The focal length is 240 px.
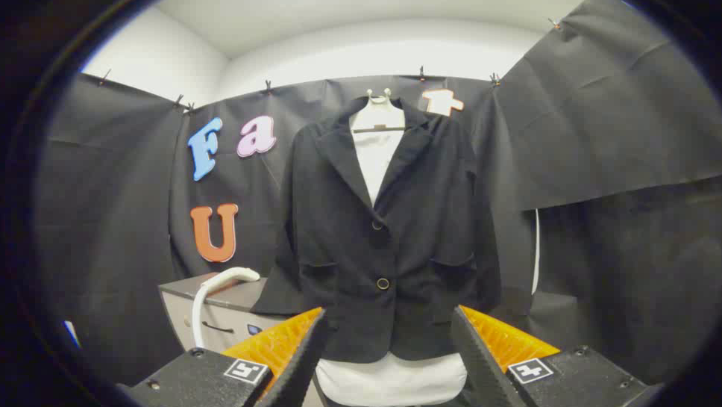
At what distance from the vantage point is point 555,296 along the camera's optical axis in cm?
63.1

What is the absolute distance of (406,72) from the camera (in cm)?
102.2

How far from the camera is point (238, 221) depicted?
99.0cm

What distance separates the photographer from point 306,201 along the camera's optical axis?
50.3 cm

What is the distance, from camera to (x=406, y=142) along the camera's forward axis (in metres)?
0.49

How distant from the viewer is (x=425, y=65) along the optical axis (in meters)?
1.02

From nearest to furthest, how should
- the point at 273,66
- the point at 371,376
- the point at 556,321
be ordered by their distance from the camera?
the point at 371,376
the point at 556,321
the point at 273,66

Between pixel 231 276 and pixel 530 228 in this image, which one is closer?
pixel 231 276

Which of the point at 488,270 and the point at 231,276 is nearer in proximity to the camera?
the point at 488,270

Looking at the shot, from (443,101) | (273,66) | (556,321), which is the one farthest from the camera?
(273,66)

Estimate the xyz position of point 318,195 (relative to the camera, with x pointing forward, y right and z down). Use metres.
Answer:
(0.494, -0.089, -0.020)

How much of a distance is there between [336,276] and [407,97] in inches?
37.33

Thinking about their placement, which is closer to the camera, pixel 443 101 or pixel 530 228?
pixel 530 228

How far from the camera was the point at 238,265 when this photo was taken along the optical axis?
96.7 centimetres

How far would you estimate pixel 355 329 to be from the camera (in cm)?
40.7

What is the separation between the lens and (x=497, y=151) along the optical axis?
0.92 meters

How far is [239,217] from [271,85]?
33.33 inches

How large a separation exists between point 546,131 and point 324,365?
101.6cm

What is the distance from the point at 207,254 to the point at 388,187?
1018mm

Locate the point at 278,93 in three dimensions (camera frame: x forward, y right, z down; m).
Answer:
(1.038, -0.432, -0.629)

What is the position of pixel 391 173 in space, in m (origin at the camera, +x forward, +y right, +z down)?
(0.470, 0.060, -0.068)

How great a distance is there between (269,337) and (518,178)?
1.01 m

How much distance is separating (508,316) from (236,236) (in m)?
1.27
